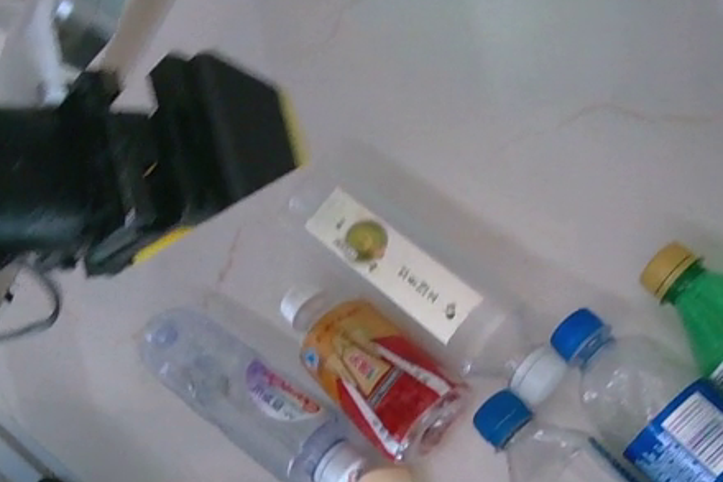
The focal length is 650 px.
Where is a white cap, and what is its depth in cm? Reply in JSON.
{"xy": [539, 374], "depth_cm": 35.4}
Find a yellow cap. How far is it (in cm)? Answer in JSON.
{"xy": [674, 259], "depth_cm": 33.4}
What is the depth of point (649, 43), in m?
0.411
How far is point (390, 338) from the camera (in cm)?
37.8
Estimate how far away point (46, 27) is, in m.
0.248
